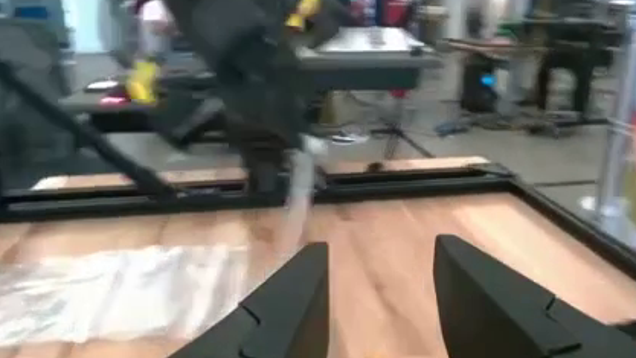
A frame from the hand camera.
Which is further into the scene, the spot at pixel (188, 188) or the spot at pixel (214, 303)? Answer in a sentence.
Of the two, the spot at pixel (188, 188) and the spot at pixel (214, 303), the farther is the spot at pixel (188, 188).
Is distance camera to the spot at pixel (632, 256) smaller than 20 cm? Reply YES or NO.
NO
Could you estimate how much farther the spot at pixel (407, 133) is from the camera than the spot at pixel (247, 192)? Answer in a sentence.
The spot at pixel (407, 133) is farther from the camera than the spot at pixel (247, 192) by 346.0 cm.
